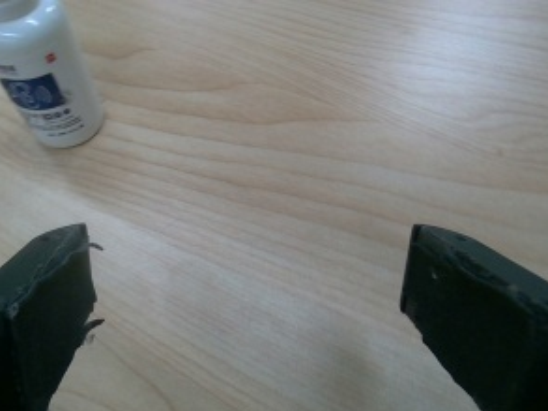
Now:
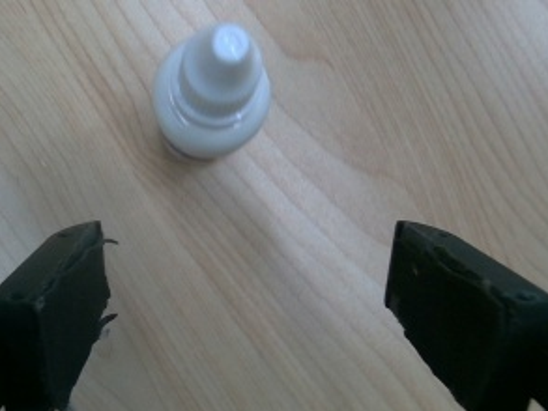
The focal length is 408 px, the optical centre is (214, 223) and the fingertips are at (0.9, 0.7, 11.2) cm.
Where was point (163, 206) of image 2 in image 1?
[64, 189]
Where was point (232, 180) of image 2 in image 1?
[114, 143]
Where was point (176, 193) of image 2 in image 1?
[70, 174]
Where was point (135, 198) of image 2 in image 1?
[34, 194]
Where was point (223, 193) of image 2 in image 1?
[111, 155]
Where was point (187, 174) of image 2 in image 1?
[73, 156]
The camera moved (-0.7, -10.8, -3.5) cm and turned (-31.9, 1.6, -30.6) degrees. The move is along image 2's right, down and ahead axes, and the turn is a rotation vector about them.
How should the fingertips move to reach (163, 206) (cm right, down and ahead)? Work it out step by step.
Same point in image 1: (64, 189)
Lens distortion: small
With the camera's turn undone = (64, 189) rotated by (31.9, -1.6, 30.6) degrees = (127, -182)
Shift in y = -182 - 206 = -388 px
Pixels from centre = -182 - 223 = -405 px
Depth = (focal length * move down - pixels from centre * move ahead) / shift = (408 * (-10.8) - (-405) * (-3.5)) / (-388) = (-4406.4 - 1417.5) / (-388) = -5823.9 / (-388) = 15.0 cm
Right of the camera = (x - centre x) * depth / focal length = (163 - 214) * 15.0 / 408 = -1.9 cm
Down from the camera = (y - centre y) * depth / focal length = (206 - 223) * 15.0 / 408 = -0.6 cm
Offset = (right, down, depth) - fingertips = (-1.9, -0.6, 15.0) - (0.9, 0.7, 11.2) = (-2.8, -1.3, 3.8) cm
Is that point where the fingertips would close? no
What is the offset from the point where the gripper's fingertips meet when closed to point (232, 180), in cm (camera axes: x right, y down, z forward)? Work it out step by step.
Same point in image 1: (114, 143)
Lens distortion: small
With the camera's turn undone = (114, 143) rotated by (31.9, -1.6, 30.6) degrees = (214, -215)
Shift in y = -215 - 180 = -395 px
Pixels from centre = -215 - 223 = -438 px
Depth = (focal length * move down - pixels from centre * move ahead) / shift = (408 * (-10.8) - (-438) * (-3.5)) / (-395) = (-4406.4 - 1533) / (-395) = -5939.4 / (-395) = 15.0 cm
Right of the camera = (x - centre x) * depth / focal length = (232 - 214) * 15.0 / 408 = 0.7 cm
Down from the camera = (y - centre y) * depth / focal length = (180 - 223) * 15.0 / 408 = -1.6 cm
Offset = (right, down, depth) - fingertips = (0.7, -1.6, 15.0) - (0.9, 0.7, 11.2) = (-0.2, -2.3, 3.8) cm
Is that point where the fingertips would close? no
